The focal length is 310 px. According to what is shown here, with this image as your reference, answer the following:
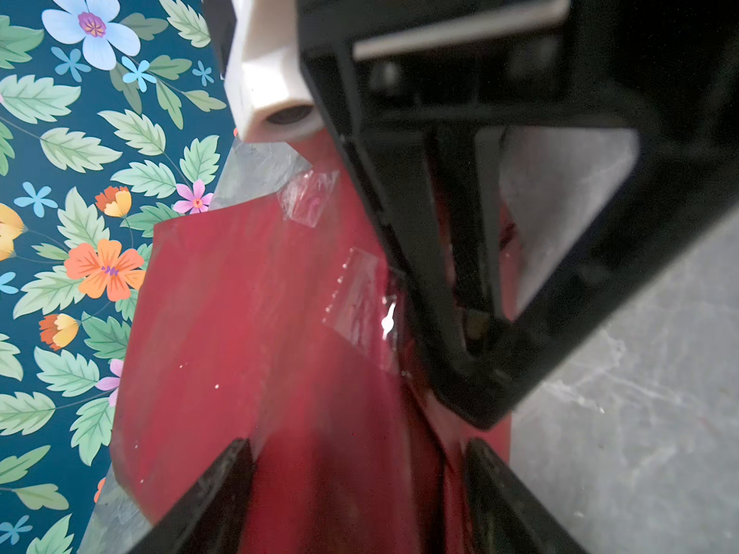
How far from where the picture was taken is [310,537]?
6.8cm

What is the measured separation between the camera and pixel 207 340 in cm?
13.4

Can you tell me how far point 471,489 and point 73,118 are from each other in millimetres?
518

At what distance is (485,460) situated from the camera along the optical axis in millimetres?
82

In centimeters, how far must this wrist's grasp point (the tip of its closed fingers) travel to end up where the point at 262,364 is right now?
4.2

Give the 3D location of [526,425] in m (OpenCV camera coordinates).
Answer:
(0.058, 0.052, 0.117)

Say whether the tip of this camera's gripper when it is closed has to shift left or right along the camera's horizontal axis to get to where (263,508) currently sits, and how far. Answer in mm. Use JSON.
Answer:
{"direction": "left", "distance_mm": 24}

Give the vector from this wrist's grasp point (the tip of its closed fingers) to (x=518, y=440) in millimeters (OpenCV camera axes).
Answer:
(59, 6, 23)

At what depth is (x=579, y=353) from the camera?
0.114 m

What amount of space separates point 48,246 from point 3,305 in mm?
72

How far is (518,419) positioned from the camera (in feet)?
0.390

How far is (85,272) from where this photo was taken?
0.370m

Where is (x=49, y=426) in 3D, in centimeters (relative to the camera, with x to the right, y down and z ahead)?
(-38.0, 16.6, 35.4)

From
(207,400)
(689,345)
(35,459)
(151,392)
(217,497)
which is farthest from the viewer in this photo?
(35,459)

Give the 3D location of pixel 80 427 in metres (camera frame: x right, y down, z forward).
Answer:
(-0.362, 0.176, 0.374)

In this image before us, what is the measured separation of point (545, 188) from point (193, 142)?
0.474 meters

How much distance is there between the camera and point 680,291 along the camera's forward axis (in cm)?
10.3

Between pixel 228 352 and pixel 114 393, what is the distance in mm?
407

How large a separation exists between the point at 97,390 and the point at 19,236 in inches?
7.46

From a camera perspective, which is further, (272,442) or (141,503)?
(141,503)

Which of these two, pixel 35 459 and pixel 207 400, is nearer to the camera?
pixel 207 400

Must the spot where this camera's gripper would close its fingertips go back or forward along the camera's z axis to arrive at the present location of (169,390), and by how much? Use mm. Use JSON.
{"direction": "forward", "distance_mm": 45}

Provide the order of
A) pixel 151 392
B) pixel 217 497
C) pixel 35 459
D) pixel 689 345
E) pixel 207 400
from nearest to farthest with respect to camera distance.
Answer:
pixel 217 497 < pixel 689 345 < pixel 207 400 < pixel 151 392 < pixel 35 459

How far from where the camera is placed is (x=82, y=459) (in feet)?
1.237

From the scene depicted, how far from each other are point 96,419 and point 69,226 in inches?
8.98

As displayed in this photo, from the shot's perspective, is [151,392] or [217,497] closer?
[217,497]

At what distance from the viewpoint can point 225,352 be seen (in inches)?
4.84
